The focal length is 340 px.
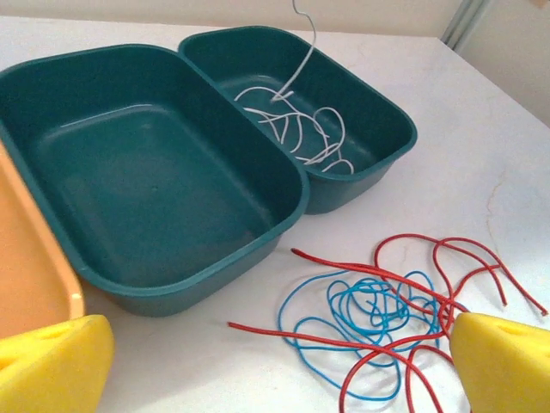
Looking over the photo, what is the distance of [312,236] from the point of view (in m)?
0.304

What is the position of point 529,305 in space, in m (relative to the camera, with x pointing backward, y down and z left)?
(-0.306, 0.090, -0.233)

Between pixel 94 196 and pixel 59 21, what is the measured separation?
1.046ft

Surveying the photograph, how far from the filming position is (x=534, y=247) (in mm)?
358

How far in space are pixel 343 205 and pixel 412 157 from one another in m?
0.139

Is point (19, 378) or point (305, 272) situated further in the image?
point (305, 272)

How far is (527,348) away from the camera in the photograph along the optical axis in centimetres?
6.9

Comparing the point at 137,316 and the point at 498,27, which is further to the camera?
the point at 498,27

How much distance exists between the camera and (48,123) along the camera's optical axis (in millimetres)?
301

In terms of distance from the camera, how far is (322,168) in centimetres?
35.9

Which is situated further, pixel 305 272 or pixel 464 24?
pixel 464 24

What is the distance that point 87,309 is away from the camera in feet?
0.736

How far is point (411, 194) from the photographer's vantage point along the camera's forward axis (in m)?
0.370

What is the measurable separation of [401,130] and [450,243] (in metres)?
0.124

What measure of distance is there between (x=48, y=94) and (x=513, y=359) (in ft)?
1.162

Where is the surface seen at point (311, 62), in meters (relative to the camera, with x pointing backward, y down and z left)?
(-0.405, -0.173, -0.043)

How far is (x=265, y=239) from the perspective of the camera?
21.1 cm

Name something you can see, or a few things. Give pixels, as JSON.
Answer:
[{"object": "blue cable", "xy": [361, 314]}, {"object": "red cable", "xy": [434, 258]}]
